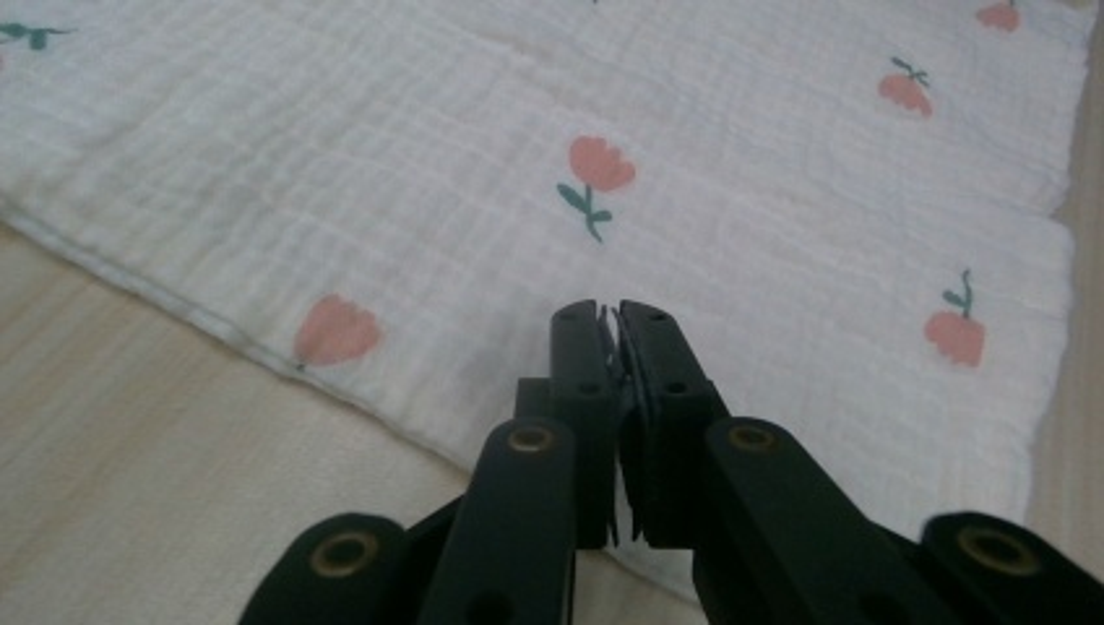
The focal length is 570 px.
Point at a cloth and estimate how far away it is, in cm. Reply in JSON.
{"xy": [730, 167], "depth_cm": 15.1}
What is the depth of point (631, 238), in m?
0.134
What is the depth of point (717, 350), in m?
0.126
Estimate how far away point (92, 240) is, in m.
0.108
